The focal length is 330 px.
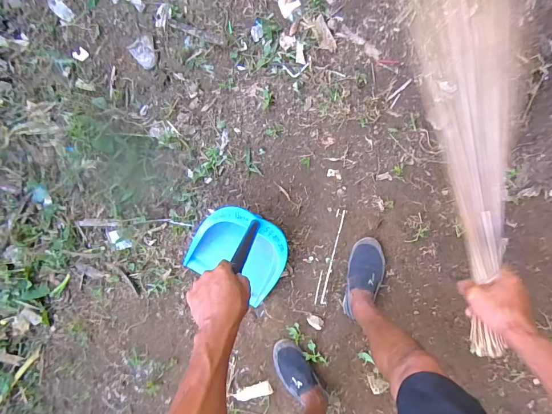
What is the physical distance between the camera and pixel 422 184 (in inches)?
41.53

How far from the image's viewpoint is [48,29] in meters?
1.048

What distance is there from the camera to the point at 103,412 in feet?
3.783

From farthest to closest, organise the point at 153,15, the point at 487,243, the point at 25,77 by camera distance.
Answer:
the point at 25,77 → the point at 153,15 → the point at 487,243

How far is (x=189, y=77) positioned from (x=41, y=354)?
1101 mm

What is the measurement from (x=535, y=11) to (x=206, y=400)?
122.6 centimetres

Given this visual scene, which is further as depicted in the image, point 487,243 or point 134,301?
point 134,301

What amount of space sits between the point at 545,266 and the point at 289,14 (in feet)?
3.558

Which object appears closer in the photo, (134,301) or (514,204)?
(514,204)

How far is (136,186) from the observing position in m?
1.086

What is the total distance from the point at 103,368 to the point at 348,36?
1.364 m

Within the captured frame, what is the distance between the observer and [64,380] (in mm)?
1198

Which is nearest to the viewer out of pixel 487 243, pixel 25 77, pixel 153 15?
pixel 487 243

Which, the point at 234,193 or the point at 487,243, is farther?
the point at 234,193

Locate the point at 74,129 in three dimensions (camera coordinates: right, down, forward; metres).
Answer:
(-0.641, -0.248, 1.060)

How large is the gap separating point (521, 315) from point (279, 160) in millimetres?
768

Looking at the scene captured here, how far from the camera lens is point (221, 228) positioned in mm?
1105

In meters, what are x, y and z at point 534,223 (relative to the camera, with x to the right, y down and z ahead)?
(0.780, 0.051, 1.005)

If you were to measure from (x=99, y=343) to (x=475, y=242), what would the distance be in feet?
3.938

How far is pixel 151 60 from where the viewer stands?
1007 millimetres

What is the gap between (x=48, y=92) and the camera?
105.9 cm

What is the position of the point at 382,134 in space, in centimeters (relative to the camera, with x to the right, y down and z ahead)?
(33.5, -22.9, 104.8)

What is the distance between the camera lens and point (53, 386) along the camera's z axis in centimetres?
120.6
